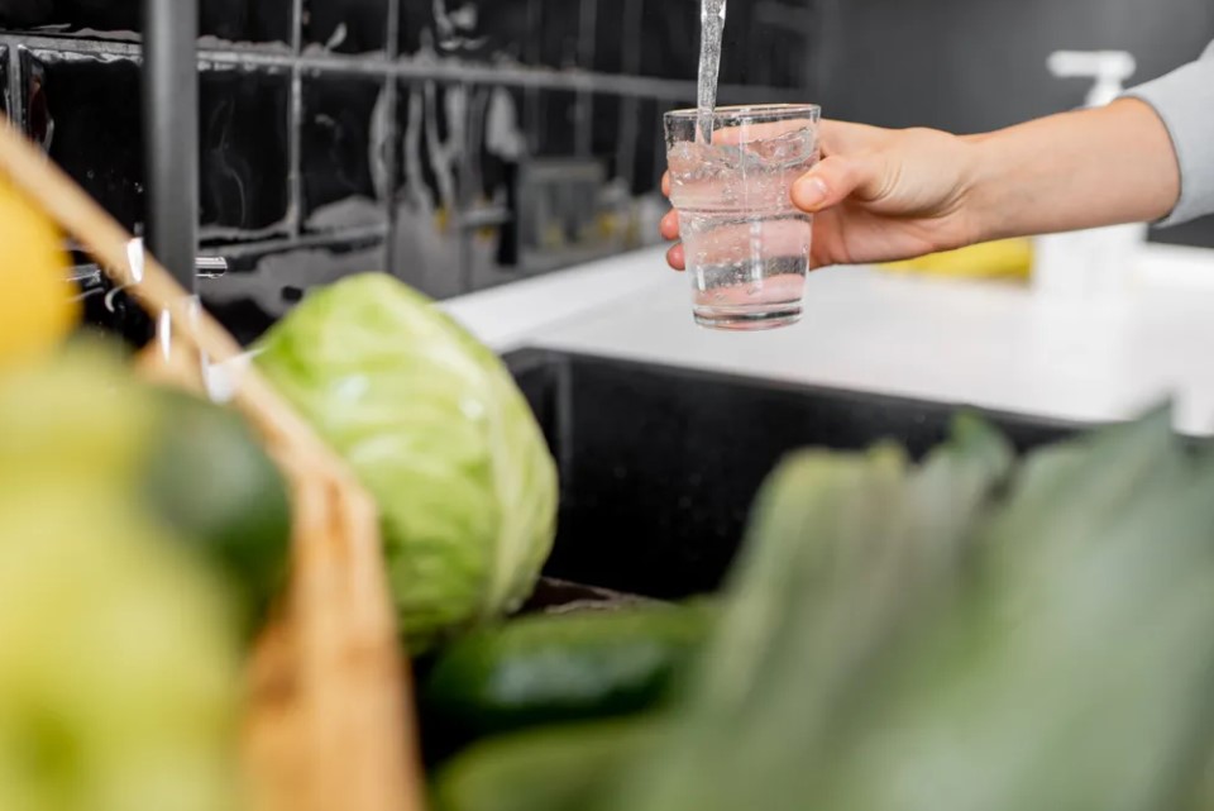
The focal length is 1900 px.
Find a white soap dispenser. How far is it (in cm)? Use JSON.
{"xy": [1097, 246], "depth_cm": 160.4}
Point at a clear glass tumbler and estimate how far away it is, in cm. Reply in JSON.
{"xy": [744, 210], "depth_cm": 95.8}
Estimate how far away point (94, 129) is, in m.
0.946
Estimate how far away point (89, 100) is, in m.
0.943
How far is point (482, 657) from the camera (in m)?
0.660
